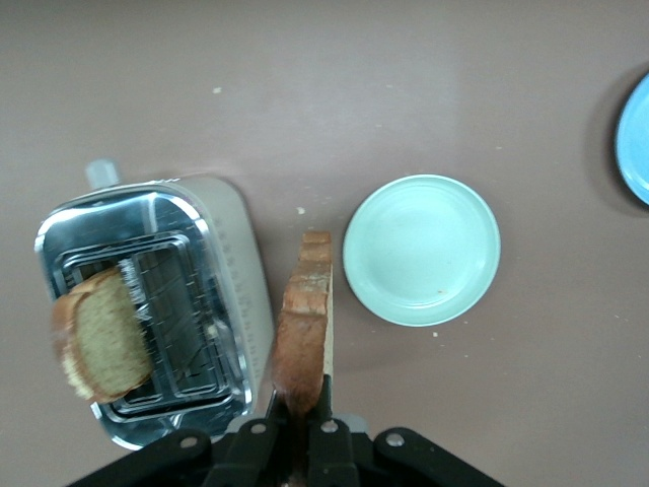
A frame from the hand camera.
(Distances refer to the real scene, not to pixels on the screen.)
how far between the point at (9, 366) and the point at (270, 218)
16.8 in
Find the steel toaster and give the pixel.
(153, 315)
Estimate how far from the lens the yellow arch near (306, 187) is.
I don't see a yellow arch.
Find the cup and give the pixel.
I can't see the cup here.
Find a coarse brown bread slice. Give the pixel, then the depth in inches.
(301, 331), 5.1 in
